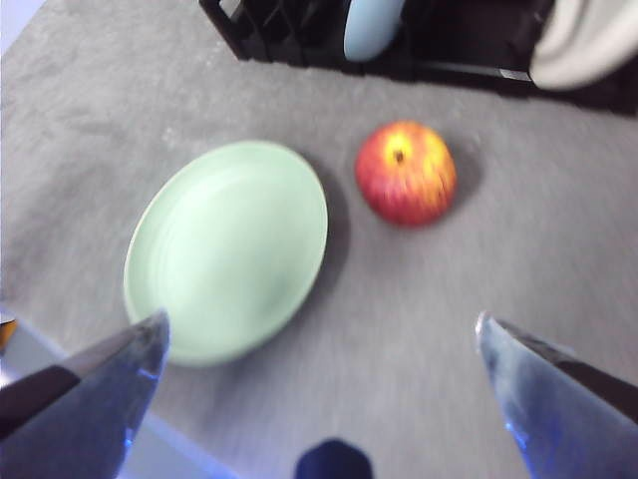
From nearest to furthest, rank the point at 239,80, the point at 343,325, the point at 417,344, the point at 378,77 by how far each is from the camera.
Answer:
1. the point at 417,344
2. the point at 343,325
3. the point at 378,77
4. the point at 239,80

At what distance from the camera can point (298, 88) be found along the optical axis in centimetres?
46.8

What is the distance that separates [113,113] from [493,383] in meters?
0.576

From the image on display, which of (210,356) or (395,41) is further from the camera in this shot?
(395,41)

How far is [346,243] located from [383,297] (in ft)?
0.189

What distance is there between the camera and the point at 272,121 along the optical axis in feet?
1.519

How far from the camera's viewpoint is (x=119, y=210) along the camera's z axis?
0.488 metres

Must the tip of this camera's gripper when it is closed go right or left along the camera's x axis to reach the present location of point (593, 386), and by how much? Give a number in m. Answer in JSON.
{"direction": "right", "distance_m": 0.053}

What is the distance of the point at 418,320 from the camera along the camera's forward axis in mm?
329

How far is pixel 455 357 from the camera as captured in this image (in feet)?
1.016

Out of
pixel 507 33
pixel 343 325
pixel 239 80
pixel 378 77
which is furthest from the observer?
pixel 239 80

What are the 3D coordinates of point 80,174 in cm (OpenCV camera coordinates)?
(-29.2, -7.6, 53.5)

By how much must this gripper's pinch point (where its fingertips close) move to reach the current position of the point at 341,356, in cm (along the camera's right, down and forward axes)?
(1.1, 6.3, 20.4)

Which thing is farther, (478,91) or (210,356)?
(478,91)

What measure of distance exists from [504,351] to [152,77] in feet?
1.879

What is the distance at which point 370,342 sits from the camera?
1.097 feet

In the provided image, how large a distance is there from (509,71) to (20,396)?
38.0 centimetres

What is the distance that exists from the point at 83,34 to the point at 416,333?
0.662 m

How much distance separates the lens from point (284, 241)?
39.5 centimetres

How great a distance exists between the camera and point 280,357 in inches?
13.96

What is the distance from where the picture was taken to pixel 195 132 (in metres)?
0.497

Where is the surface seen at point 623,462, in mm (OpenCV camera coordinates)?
(49, 37, 73)

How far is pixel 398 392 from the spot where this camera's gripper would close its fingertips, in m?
0.204

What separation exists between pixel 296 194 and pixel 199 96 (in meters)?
0.206

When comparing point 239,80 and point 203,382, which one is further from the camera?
point 239,80

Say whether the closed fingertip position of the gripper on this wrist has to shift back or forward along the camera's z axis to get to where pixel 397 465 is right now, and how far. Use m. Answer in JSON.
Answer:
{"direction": "forward", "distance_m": 0.162}

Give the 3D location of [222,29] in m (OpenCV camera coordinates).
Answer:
(-0.110, -0.221, 0.479)
